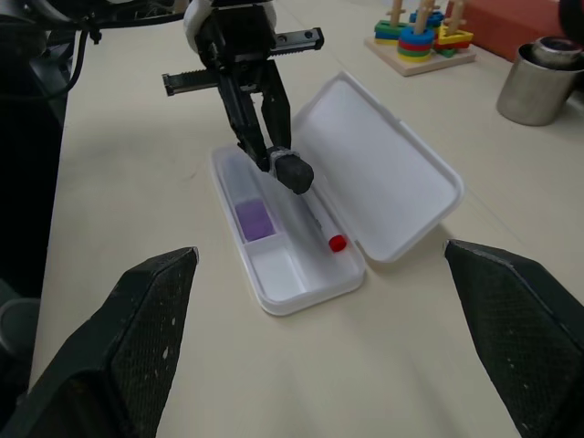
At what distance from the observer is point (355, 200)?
12.20 inches

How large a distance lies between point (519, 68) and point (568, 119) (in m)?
0.108

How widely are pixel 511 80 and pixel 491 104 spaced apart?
0.046m

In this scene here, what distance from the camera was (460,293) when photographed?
0.312 ft

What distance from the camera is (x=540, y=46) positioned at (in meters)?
0.398

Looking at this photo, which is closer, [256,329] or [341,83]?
[256,329]

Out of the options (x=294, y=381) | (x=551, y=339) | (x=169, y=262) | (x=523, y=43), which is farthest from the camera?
(x=523, y=43)

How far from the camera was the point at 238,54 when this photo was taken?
234mm

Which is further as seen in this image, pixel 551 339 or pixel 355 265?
pixel 355 265

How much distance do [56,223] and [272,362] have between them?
0.248m

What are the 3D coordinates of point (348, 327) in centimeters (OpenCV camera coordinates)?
(4.5, 8.1, 26.4)

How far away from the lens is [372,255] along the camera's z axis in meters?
0.283

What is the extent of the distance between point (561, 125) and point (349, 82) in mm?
294

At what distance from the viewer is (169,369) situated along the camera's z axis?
0.259 ft

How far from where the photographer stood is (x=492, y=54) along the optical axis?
1.838ft

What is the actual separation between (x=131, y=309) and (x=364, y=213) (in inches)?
9.96

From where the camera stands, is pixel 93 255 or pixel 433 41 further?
pixel 433 41

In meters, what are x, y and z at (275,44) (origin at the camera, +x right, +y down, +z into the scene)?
(-0.008, -0.120, 0.246)

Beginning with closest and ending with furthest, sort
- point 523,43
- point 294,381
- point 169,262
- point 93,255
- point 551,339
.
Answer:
1. point 551,339
2. point 169,262
3. point 294,381
4. point 93,255
5. point 523,43

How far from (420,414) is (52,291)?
0.948 ft

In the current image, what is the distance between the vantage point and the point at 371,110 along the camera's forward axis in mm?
324

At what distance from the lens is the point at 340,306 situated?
10.82 inches

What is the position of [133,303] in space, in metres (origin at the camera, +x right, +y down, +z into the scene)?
(-0.029, 0.016, 0.067)
